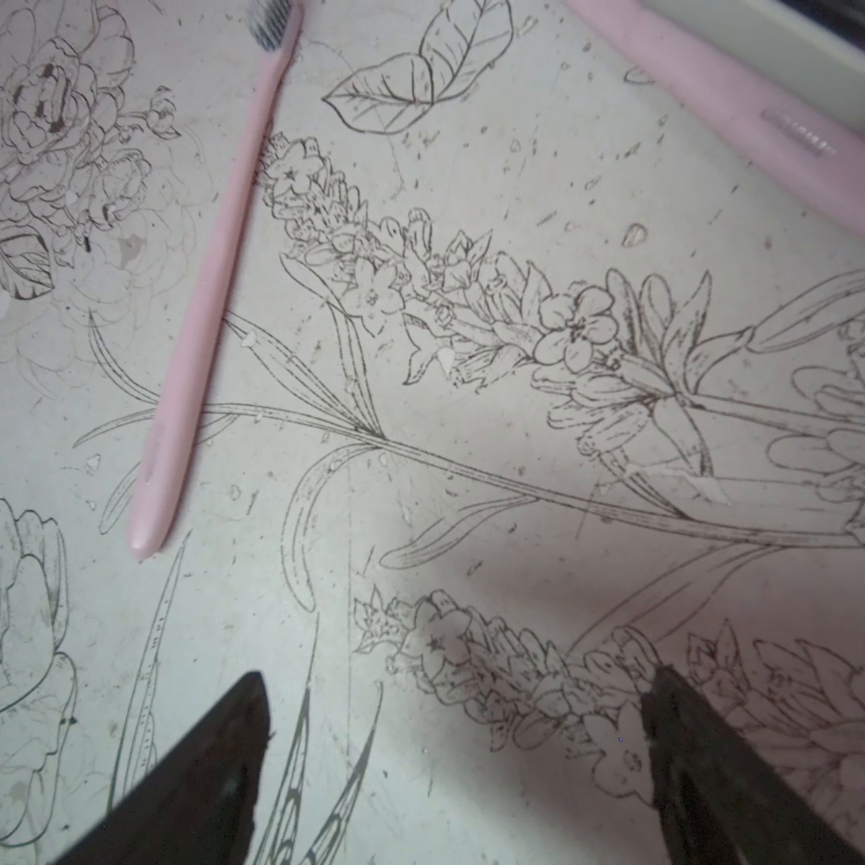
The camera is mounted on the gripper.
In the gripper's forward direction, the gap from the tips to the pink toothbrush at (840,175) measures 62 millimeters.
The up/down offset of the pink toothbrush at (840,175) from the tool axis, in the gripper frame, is 86 millimeters up.
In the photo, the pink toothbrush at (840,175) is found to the right of the gripper.
